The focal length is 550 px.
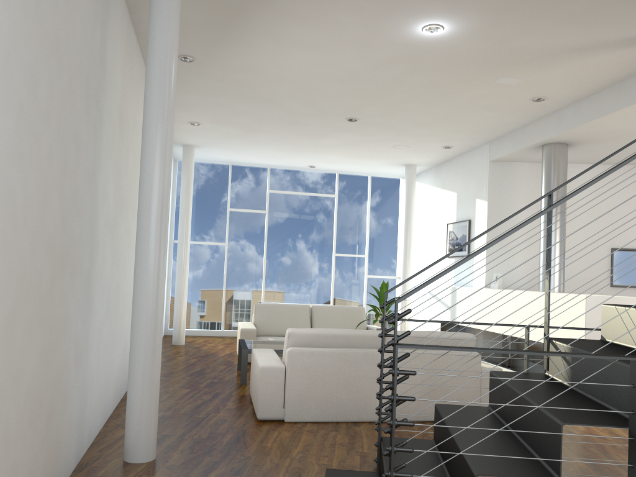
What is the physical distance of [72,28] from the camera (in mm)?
2035

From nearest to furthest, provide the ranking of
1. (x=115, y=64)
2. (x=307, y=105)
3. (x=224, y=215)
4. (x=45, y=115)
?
1. (x=45, y=115)
2. (x=115, y=64)
3. (x=307, y=105)
4. (x=224, y=215)

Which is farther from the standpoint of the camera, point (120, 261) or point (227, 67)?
point (227, 67)

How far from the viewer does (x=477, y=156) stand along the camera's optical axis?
6.13 metres

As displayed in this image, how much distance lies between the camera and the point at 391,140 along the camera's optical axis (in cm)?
598

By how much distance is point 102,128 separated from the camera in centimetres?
265

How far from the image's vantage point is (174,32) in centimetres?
266

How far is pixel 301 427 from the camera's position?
327 cm

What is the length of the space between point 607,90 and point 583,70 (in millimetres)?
463

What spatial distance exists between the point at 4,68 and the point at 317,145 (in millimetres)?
5106

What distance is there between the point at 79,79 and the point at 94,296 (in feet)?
3.43

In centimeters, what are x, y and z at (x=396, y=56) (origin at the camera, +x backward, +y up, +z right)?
(-372, 133, 53)

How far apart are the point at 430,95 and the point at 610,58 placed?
1333 millimetres

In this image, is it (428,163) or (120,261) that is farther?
(428,163)

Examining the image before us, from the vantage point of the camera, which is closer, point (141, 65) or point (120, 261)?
point (120, 261)

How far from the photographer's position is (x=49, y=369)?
1957 millimetres

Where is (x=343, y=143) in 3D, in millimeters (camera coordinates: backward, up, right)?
(-6239, 1237, 285)

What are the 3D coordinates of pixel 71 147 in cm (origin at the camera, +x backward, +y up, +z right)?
(-211, 40, -94)

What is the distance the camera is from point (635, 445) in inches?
61.4

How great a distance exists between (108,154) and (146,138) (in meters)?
0.36

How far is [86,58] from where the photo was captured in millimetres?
2270

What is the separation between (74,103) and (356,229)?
20.4 feet

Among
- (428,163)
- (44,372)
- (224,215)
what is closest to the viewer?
(44,372)
